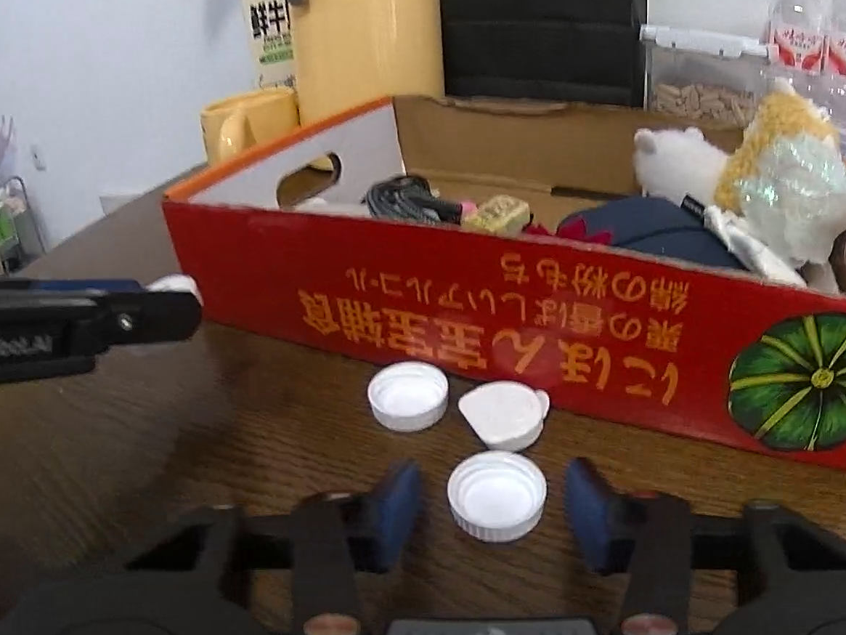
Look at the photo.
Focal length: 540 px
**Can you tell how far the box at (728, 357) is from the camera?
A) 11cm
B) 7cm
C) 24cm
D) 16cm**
D)

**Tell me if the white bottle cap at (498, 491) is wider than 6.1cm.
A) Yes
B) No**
B)

